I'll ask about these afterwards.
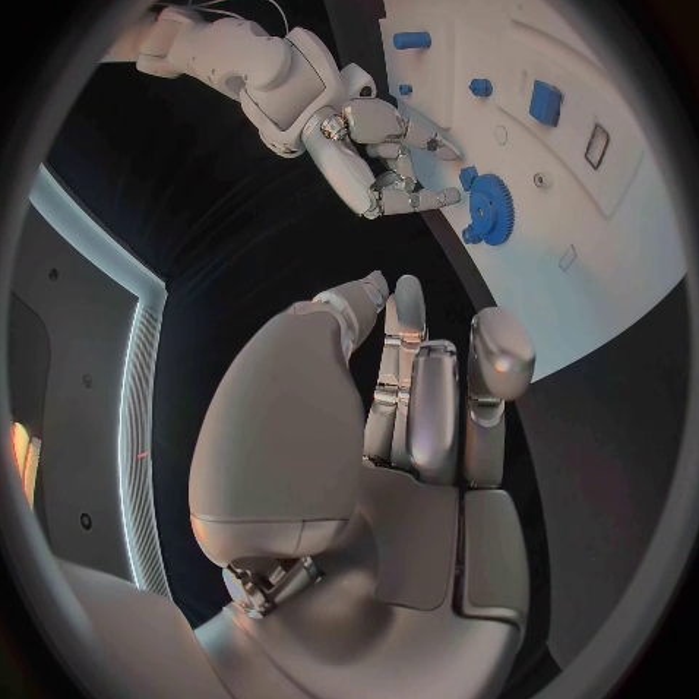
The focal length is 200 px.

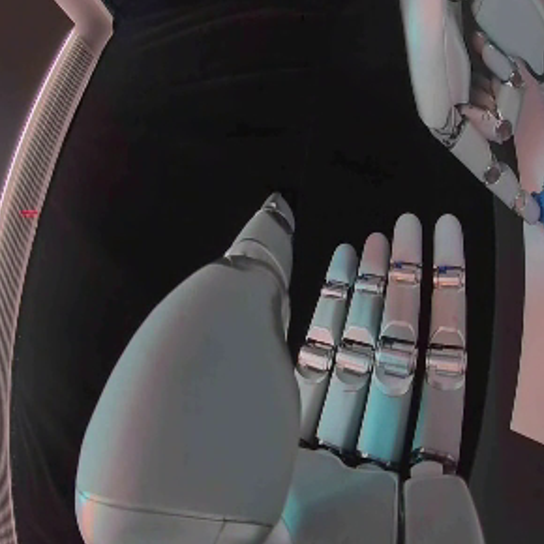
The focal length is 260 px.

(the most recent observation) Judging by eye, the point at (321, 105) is 0.666 meters from the camera.
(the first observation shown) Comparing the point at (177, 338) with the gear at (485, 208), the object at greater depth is the point at (177, 338).
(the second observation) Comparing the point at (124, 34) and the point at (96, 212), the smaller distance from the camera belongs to the point at (96, 212).
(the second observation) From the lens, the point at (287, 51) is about 0.734 meters away.
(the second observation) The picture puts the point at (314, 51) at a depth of 0.711 meters.
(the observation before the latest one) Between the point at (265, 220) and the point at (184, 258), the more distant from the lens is the point at (184, 258).
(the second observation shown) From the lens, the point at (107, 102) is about 0.944 meters away.
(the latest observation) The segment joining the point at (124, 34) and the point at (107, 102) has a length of 0.445 meters.
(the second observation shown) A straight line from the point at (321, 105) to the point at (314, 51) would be 0.198 meters long.
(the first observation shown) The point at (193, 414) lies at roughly 0.755 meters from the camera.
